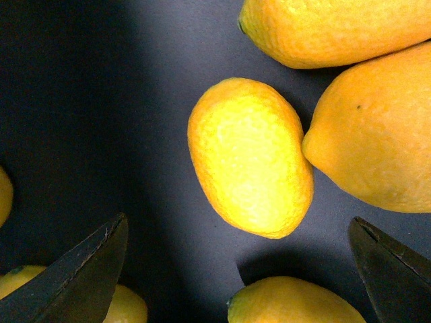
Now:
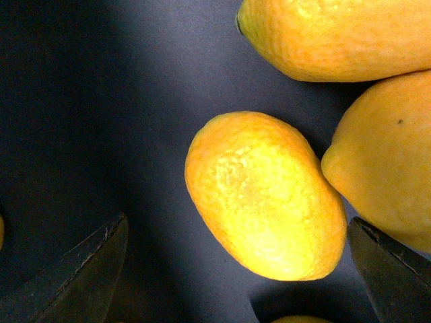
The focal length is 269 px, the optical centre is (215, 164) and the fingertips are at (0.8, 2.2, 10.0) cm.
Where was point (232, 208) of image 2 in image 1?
[225, 165]
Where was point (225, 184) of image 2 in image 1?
[222, 141]
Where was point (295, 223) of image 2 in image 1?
[273, 183]
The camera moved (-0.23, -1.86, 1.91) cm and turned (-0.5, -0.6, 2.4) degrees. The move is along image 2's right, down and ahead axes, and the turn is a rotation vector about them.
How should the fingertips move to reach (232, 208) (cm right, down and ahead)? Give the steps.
Same point in image 1: (225, 165)
Lens distortion: small
With the camera's turn undone = (225, 165) rotated by (0.5, 0.6, -2.4) degrees = (228, 162)
Parallax in y = 162 - 208 = -46 px
Pixels from centre = 162 - 164 = -2 px
Depth = (focal length * move down - pixels from centre * move ahead) / parallax = (269 * (-1.86) - (-2) * 1.91) / (-46) = (-500.34 - (-3.82)) / (-46) = -496.52 / (-46) = 10.8 cm
Right of the camera = (x - centre x) * depth / focal length = (232 - 215) * 10.8 / 269 = 0.7 cm
Down from the camera = (y - centre y) * depth / focal length = (208 - 164) * 10.8 / 269 = 1.8 cm
Offset = (right, down, depth) - fingertips = (0.7, 1.8, 10.8) - (0.8, 2.2, 10.0) = (-0.1, -0.4, 0.8) cm
Between the fingers? maybe
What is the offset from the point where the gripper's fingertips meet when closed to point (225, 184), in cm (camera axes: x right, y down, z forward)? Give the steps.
Same point in image 1: (222, 141)
Lens distortion: small
With the camera's turn undone = (222, 141) rotated by (0.5, 0.6, -2.4) degrees = (224, 138)
Parallax in y = 138 - 184 = -46 px
Pixels from centre = 138 - 164 = -26 px
Depth = (focal length * move down - pixels from centre * move ahead) / parallax = (269 * (-1.86) - (-26) * 1.91) / (-46) = (-500.34 - (-49.66)) / (-46) = -450.68 / (-46) = 9.8 cm
Right of the camera = (x - centre x) * depth / focal length = (225 - 215) * 9.8 / 269 = 0.4 cm
Down from the camera = (y - centre y) * depth / focal length = (184 - 164) * 9.8 / 269 = 0.7 cm
Offset = (right, down, depth) - fingertips = (0.4, 0.7, 9.8) - (0.8, 2.2, 10.0) = (-0.4, -1.5, -0.2) cm
Between the fingers? maybe
